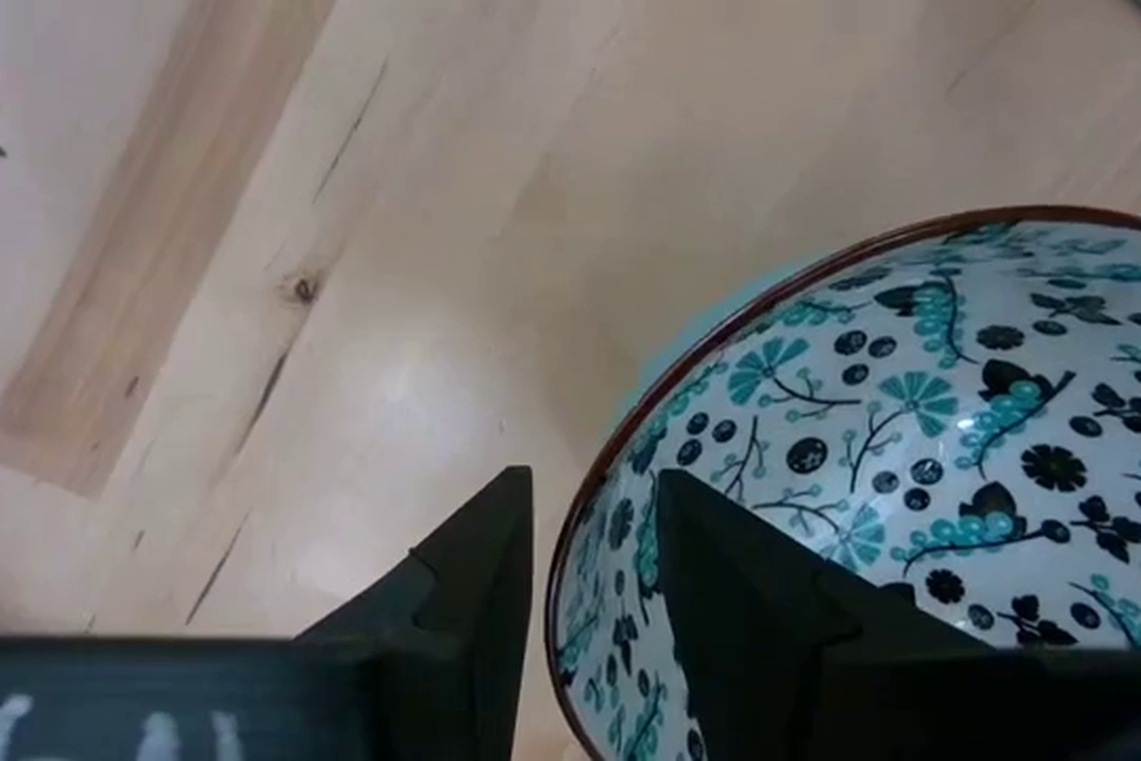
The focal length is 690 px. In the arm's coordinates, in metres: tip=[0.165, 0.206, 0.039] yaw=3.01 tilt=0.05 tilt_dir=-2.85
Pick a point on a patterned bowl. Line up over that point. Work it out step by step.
Patterned bowl: pixel (922, 444)
Spot straight below the gripper: (583, 413)
Offset right in the image ≈ 0.071 m
Offset up in the image ≈ -0.006 m
Image right, in the arm's axes = (cos(yaw), sin(yaw)) = (cos(3.01), sin(3.01)) = (-0.991, 0.131)
Image up, in the arm's axes = (-sin(yaw), cos(yaw)) = (-0.131, -0.991)
Move = offset right · image right + offset up · image up = 0.071 · (-0.991, 0.131) + (-0.006) · (-0.131, -0.991) = (-0.070, 0.015) m
New position = tip + move = (0.165, 0.206) + (-0.070, 0.015) = (0.095, 0.221) m
Distance to move = √((-0.070)² + 0.015²) = 0.072 m
Already lined up (within 0.02 m)? 0.072 ≥ 0.02, so no
